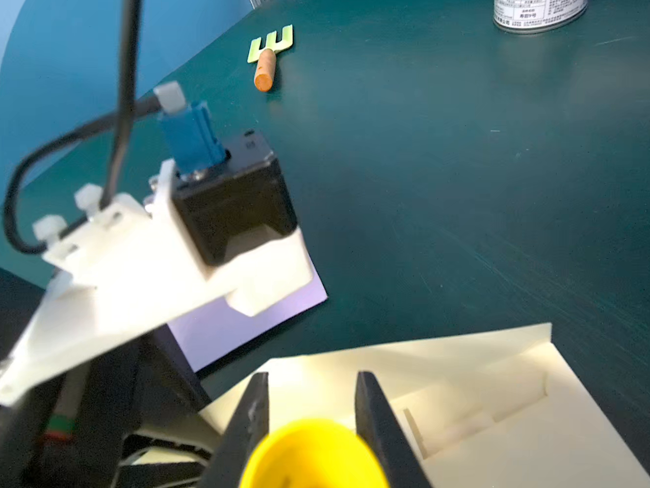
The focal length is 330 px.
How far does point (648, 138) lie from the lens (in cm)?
21.3

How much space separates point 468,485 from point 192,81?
0.56 meters

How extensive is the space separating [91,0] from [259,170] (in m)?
0.57

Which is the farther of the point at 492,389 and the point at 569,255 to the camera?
the point at 569,255

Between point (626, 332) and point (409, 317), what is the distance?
92 mm

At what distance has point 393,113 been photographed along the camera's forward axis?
299 millimetres

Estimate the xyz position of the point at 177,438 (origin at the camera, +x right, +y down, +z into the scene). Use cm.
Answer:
(-6.1, 7.3, 13.9)

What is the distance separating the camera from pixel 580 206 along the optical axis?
0.20 metres

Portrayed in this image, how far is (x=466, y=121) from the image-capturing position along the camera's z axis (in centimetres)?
26.7

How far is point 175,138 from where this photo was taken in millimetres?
84

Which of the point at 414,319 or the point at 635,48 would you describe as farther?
the point at 635,48

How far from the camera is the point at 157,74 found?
0.52m

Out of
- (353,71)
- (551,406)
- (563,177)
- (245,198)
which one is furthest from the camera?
(353,71)

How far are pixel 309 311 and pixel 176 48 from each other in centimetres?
54.5

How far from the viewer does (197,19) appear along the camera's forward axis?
1.806 feet

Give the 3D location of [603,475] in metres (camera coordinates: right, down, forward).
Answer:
(0.101, 0.078, 0.138)

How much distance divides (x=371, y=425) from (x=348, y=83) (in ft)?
1.11

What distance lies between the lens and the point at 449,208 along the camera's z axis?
0.22 meters

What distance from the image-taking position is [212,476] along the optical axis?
7.2 cm

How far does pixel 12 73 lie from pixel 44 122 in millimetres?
66

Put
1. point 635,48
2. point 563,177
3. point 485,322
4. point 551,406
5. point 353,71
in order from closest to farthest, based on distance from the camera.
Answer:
1. point 551,406
2. point 485,322
3. point 563,177
4. point 635,48
5. point 353,71

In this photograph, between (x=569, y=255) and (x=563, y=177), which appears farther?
(x=563, y=177)

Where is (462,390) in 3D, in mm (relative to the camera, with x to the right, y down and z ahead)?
(62, 61, 163)
